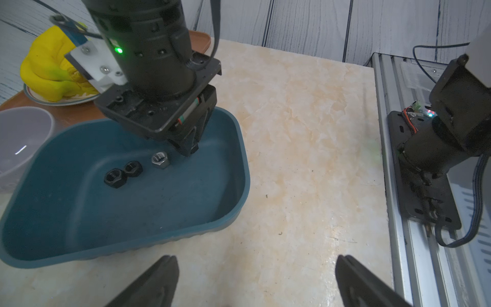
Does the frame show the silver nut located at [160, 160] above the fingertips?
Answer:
yes
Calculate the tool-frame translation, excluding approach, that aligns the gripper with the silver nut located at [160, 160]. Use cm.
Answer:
13.7 to the left and 2.7 down
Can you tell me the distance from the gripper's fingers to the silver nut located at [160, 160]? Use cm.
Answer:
22.0
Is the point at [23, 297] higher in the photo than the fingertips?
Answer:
no
